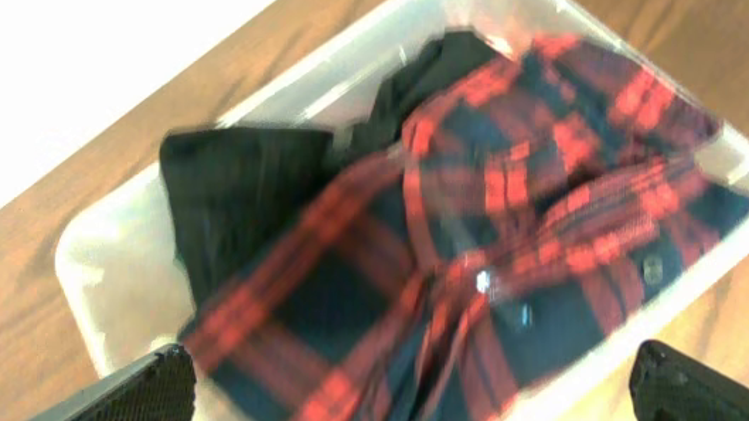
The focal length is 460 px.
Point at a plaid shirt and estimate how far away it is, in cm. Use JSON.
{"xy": [482, 247], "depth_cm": 27.3}
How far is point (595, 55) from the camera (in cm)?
29.1
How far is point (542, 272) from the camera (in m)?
0.249
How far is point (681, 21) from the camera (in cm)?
45.2
